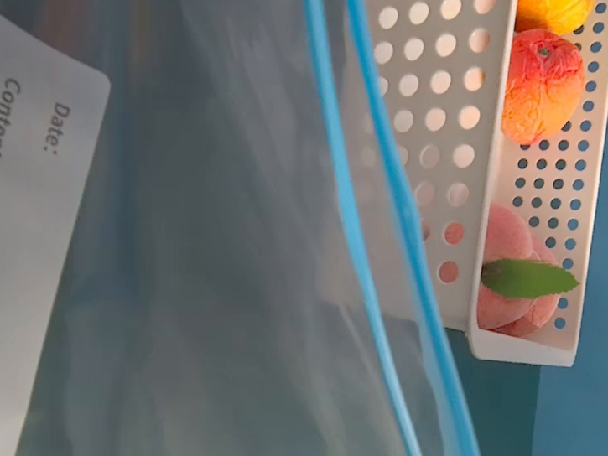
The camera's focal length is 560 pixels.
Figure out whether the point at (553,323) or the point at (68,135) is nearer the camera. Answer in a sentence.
The point at (68,135) is the nearer one.
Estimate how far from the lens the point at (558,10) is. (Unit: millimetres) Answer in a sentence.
The depth is 390 mm.
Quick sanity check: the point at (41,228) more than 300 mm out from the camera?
no
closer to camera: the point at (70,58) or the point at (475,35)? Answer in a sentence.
The point at (70,58) sits closer.
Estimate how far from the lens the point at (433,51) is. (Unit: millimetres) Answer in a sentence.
I'd say 226 mm.
